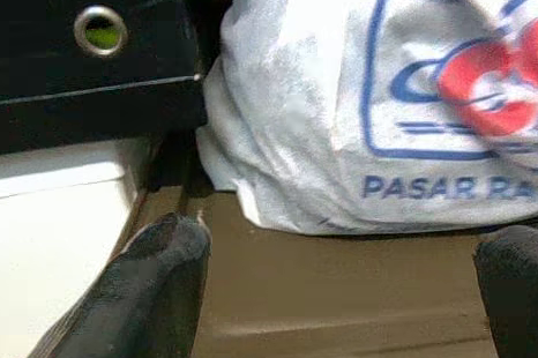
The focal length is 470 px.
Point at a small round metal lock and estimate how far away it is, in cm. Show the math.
Position in the image: (95, 13)
Opposite edges: (74, 31), (127, 31)
Span in pixels = 127 - 74 = 53 px
True span ≈ 2.7 cm
Depth = focal length · true span / span in pixels = 470 · 2.7 / 53 = 23.9 cm
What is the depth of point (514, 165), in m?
0.28
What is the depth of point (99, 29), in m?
0.25
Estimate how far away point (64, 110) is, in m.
0.27
